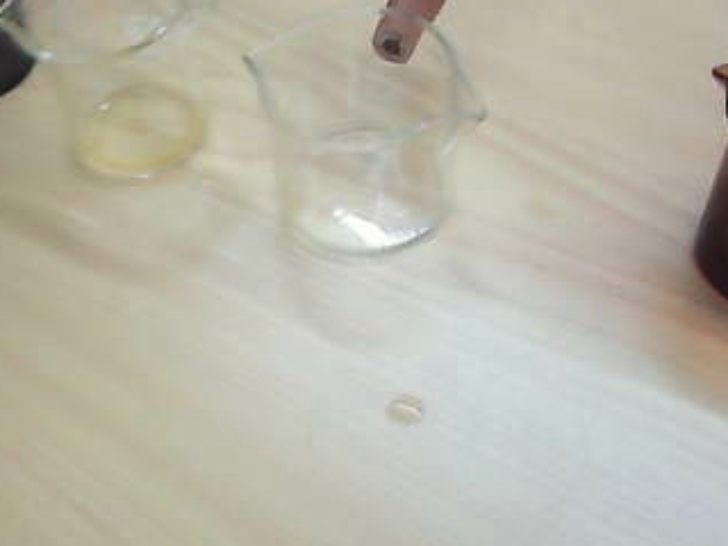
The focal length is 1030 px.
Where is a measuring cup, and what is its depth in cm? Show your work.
Position in the image: (367, 126)
Endpoints: (277, 153), (480, 102)
Size in the image = √((480 - 277)² + (153 - 102)²) = 209 px
Real size ≈ 7.4 cm
Distance = focal length · real size / size in the image = 1030 · 7.4 / 209 = 36.5 cm
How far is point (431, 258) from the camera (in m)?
0.335
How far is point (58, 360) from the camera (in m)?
0.333
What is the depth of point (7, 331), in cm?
34.2
